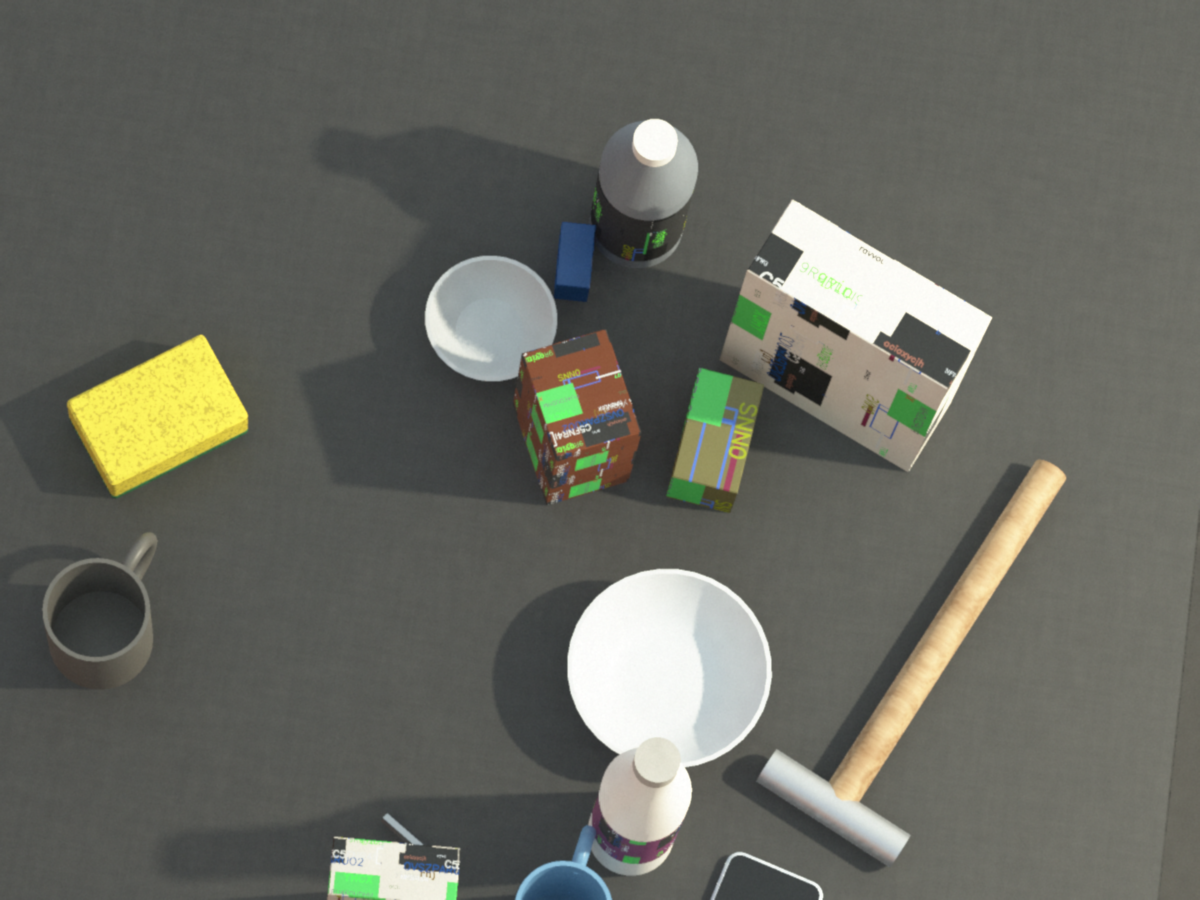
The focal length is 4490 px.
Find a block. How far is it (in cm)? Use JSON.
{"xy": [574, 261], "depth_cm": 319.7}
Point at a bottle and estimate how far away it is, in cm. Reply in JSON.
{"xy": [643, 193], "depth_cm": 310.6}
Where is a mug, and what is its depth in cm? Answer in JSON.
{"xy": [101, 618], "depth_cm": 312.6}
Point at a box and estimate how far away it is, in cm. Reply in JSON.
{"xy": [576, 417], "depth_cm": 307.0}
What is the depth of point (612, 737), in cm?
310.3
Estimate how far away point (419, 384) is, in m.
3.20
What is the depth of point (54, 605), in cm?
308.9
